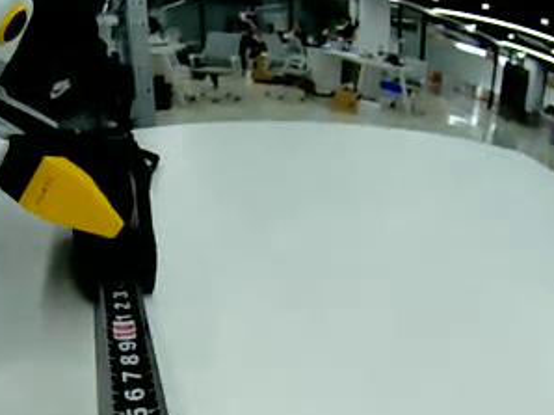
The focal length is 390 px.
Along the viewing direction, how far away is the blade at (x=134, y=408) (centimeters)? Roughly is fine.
11 centimeters

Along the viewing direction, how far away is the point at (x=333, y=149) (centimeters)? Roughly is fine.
52 centimeters

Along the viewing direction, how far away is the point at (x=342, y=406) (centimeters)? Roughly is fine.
16 centimeters

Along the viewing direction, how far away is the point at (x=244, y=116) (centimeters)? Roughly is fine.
367 centimeters

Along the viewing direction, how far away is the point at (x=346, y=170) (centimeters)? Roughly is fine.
45 centimeters

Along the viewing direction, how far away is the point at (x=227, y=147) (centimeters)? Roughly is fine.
49 centimeters

